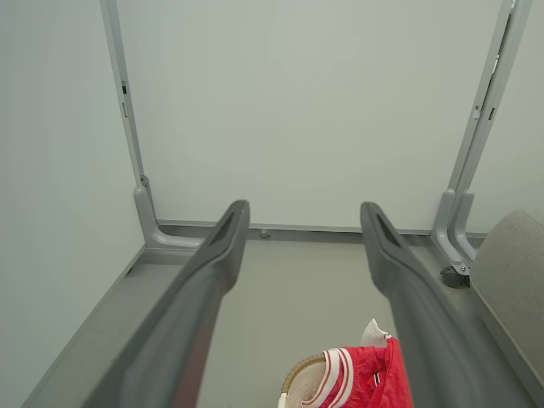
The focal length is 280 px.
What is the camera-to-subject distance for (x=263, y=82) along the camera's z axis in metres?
0.717

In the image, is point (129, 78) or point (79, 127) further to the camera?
point (129, 78)

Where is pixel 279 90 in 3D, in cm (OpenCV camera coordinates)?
(2.0, -30.2, 72.6)

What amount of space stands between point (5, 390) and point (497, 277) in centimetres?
89.3

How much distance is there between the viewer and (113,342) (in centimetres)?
65.2

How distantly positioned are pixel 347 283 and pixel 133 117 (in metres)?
0.762

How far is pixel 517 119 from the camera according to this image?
716mm

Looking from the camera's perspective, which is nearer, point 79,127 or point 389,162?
point 79,127

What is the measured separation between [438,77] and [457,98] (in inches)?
3.27

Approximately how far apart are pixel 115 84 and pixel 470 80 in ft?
2.903

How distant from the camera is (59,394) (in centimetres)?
55.6

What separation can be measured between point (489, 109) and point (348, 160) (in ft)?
1.378

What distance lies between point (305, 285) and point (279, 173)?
338 millimetres

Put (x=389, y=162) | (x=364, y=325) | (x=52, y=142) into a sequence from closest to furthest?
(x=52, y=142), (x=364, y=325), (x=389, y=162)

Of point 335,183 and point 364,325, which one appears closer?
point 364,325

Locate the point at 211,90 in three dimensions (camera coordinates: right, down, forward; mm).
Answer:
(-160, -301, 734)

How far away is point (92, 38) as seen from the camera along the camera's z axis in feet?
1.765

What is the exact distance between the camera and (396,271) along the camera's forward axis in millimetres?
76

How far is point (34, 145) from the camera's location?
44.3 centimetres

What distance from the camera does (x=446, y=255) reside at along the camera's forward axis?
31.78 inches

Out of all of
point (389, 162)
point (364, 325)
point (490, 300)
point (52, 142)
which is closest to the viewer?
point (52, 142)

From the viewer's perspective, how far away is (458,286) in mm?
768

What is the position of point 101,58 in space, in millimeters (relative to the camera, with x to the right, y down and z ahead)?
(-347, -299, 572)
